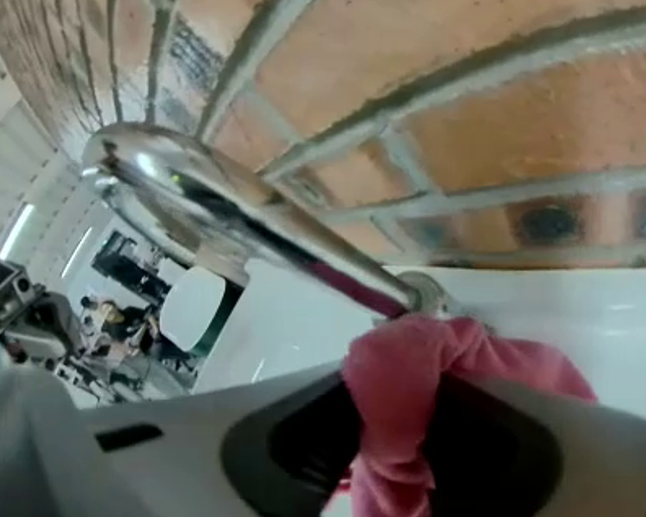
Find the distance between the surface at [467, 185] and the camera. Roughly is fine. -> 99 mm
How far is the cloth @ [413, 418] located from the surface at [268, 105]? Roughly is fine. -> 160 mm
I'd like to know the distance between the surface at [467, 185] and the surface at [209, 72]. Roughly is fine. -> 155 mm
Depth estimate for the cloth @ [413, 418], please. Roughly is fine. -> 79 mm
